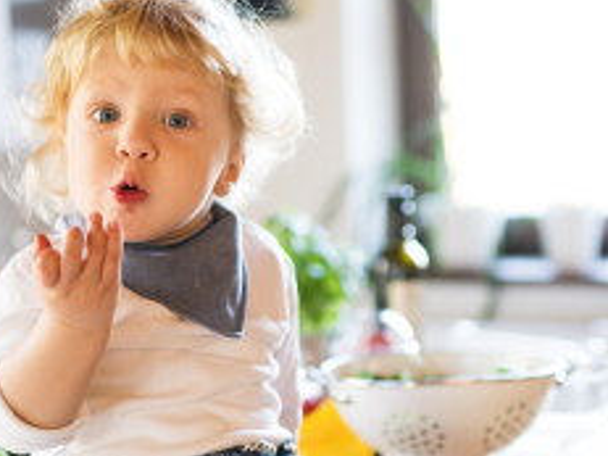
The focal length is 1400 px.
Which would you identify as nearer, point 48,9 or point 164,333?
point 164,333

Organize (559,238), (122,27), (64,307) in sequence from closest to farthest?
(64,307) < (122,27) < (559,238)

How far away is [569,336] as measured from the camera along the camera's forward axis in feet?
9.41

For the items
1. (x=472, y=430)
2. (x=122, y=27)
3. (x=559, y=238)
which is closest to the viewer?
(x=122, y=27)

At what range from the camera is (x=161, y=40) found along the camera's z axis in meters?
1.05

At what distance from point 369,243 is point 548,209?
0.44 metres

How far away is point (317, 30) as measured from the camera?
3.17 metres

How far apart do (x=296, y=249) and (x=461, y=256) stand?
4.34 ft

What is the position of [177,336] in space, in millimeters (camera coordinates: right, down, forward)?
(-94, 80, 1036)

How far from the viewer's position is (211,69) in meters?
1.07

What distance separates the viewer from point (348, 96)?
3.15 m

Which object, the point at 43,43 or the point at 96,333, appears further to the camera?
the point at 43,43

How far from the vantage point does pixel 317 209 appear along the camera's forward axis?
10.6ft

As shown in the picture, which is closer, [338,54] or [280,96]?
[280,96]

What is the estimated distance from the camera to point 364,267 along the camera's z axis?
2.79 m

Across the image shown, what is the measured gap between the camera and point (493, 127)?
3150mm

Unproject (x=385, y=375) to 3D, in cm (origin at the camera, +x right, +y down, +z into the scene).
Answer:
(8, 14, 136)

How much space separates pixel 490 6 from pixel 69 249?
7.88 ft

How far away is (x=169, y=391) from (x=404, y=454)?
338 millimetres

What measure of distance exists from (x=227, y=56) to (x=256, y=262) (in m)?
0.17

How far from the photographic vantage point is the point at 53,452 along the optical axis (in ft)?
3.35

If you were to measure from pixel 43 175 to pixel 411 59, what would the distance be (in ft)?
7.30

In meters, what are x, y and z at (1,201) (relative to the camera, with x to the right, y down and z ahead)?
(-0.72, -0.06, 3.37)
